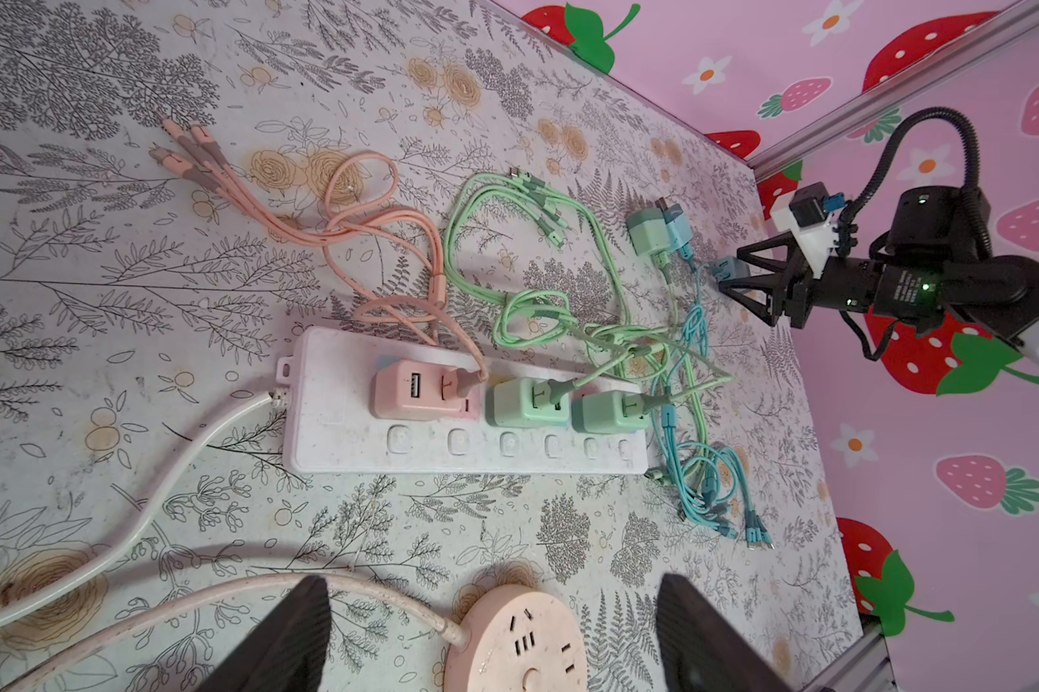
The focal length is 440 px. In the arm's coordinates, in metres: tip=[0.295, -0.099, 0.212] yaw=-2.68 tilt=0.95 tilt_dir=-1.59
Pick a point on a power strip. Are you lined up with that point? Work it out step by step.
Power strip: at (337, 437)
Where the gripper would land if it went straight down: (297, 549)
Gap right in the picture ≈ 0.008 m
Gap up in the picture ≈ 0.056 m
Picture right, in the arm's axes = (cos(yaw), sin(yaw)) = (cos(-2.68), sin(-2.68)) = (-0.895, -0.445)
Picture up, in the arm's axes = (-sin(yaw), cos(yaw)) = (0.445, -0.895)
Move = gap right * picture right + gap up * picture up = 0.008 * (-0.895, -0.445) + 0.056 * (0.445, -0.895) = (0.018, -0.054) m
New position = tip + move = (0.295, -0.099) + (0.018, -0.054) = (0.313, -0.153) m
Length of the move = sqrt(0.018^2 + (-0.054)^2) = 0.057 m
Lined up (within 0.02 m)? 0.057 >= 0.02, so no
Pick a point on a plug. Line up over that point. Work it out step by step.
Plug: at (420, 390)
Where the gripper would land if it went straight down: (297, 549)
Gap right in the picture ≈ 0.037 m
Gap up in the picture ≈ 0.075 m
Picture right, in the arm's axes = (cos(yaw), sin(yaw)) = (cos(-2.68), sin(-2.68)) = (-0.895, -0.445)
Picture up, in the arm's axes = (-sin(yaw), cos(yaw)) = (0.445, -0.895)
Move = gap right * picture right + gap up * picture up = 0.037 * (-0.895, -0.445) + 0.075 * (0.445, -0.895) = (0.000, -0.084) m
New position = tip + move = (0.295, -0.099) + (0.000, -0.084) = (0.295, -0.183) m
Length of the move = sqrt(0.000^2 + (-0.084)^2) = 0.084 m
Lined up to begin with (within 0.02 m)? 0.084 >= 0.02, so no
